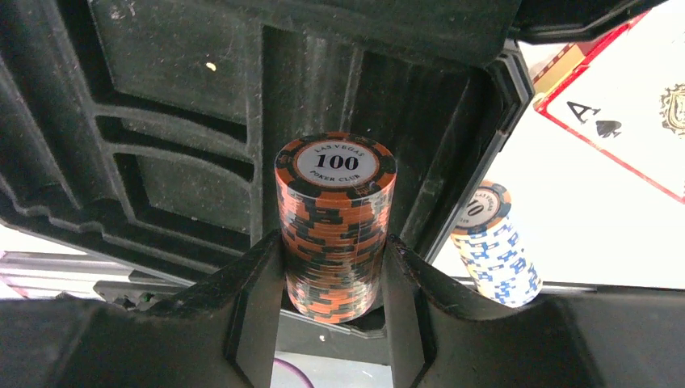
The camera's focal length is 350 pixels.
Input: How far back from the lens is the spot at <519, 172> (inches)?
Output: About 7.6 in.
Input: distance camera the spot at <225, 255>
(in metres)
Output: About 0.266 m.
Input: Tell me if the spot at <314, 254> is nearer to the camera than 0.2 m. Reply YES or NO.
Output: YES.
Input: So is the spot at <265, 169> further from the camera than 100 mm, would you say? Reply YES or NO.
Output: YES.
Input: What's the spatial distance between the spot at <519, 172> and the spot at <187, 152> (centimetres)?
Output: About 20.0 cm.
